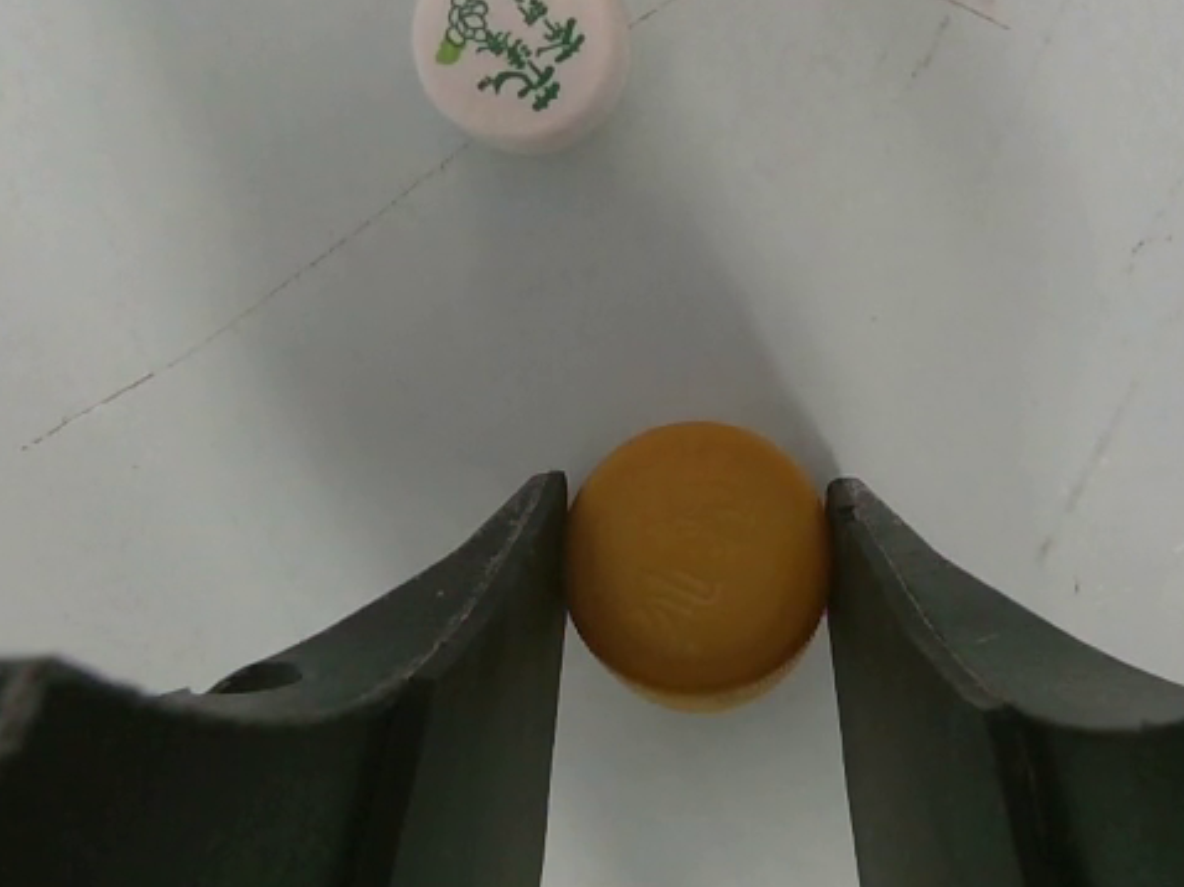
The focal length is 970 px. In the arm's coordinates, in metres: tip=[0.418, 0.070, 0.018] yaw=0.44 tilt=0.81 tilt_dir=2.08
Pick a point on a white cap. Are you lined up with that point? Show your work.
White cap: pixel (523, 28)
Where the gripper would land if lowered vertically: (699, 502)
Error right in the image ~ -0.024 m
Error up in the image ~ 0.070 m
Image right, in the arm's axes = (cos(yaw), sin(yaw)) = (cos(0.44), sin(0.44)) = (0.905, 0.426)
Image up, in the arm's axes = (-sin(yaw), cos(yaw)) = (-0.426, 0.905)
Move = error right * image right + error up * image up = -0.024 * (0.905, 0.426) + 0.070 * (-0.426, 0.905) = (-0.052, 0.053) m
Goal = tip + move = (0.418, 0.070) + (-0.052, 0.053) = (0.366, 0.123) m
Length of the move = sqrt((-0.052)**2 + 0.053**2) = 0.074 m
Lined up (within 0.02 m)? 0.074 >= 0.02, so no
